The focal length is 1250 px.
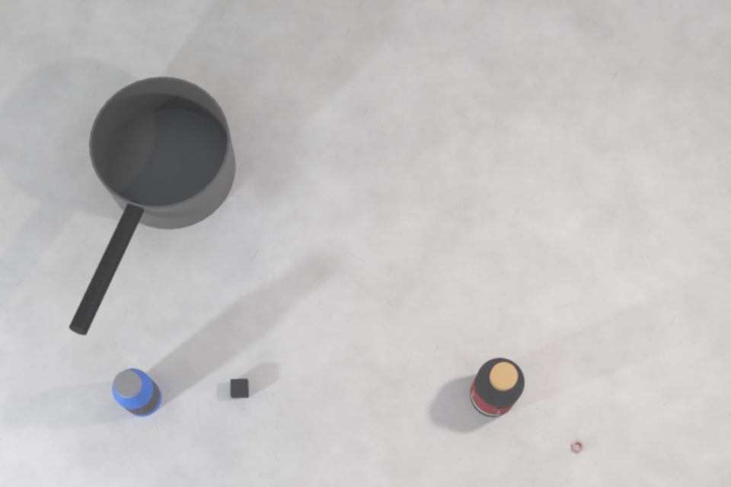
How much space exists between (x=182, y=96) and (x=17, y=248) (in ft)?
0.926

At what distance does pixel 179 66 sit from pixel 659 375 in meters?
0.728

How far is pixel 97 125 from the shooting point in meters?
1.525

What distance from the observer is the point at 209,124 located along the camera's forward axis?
1.615 meters

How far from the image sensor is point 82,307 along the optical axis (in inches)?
56.27

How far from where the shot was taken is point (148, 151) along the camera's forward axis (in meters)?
1.605

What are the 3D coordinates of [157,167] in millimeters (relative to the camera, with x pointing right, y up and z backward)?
(-266, 98, -1599)

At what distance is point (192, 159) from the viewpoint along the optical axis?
1602mm

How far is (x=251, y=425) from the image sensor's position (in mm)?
1512

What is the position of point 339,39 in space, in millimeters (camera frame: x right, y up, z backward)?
(-34, 269, -1652)

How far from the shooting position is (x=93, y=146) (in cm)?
151.9

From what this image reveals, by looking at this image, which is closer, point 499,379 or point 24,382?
point 499,379

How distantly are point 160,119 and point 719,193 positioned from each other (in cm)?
72.3

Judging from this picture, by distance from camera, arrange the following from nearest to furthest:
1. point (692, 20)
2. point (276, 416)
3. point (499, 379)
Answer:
point (499, 379)
point (276, 416)
point (692, 20)

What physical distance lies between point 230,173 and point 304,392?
0.286 m

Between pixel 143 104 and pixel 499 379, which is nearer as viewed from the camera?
pixel 499 379

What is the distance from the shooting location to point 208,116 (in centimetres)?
160.4

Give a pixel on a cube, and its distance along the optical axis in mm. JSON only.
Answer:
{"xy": [239, 388], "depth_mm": 1504}
